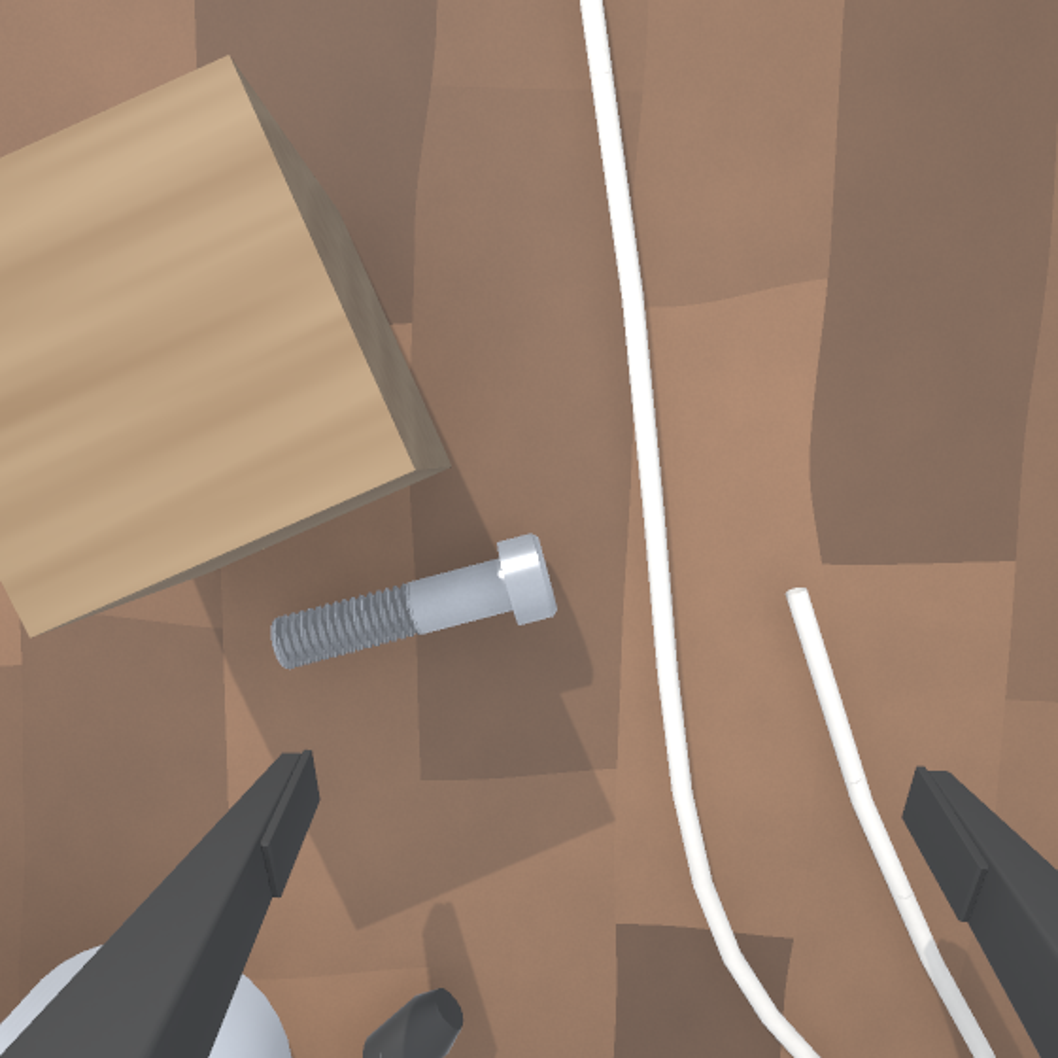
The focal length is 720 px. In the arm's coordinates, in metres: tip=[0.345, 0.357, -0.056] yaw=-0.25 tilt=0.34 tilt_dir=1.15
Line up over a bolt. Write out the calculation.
Bolt: pixel (422, 607)
Going straight down, the gripper lands at: (586, 708)
Gap right in the image ≈ -0.037 m
Gap up in the image ≈ 0.027 m
Image right, in the arm's axes = (cos(yaw), sin(yaw)) = (cos(-0.25), sin(-0.25)) = (0.969, -0.247)
Image up, in the arm's axes = (-sin(yaw), cos(yaw)) = (0.247, 0.969)
Move = gap right * image right + gap up * image up = -0.037 * (0.969, -0.247) + 0.027 * (0.247, 0.969) = (-0.029, 0.035) m
Goal = tip + move = (0.345, 0.357) + (-0.029, 0.035) = (0.316, 0.392) m
Distance to move = sqrt((-0.029)^2 + 0.035^2) = 0.045 m
Lined up to begin with (within 0.02 m)? 0.045 >= 0.02, so no
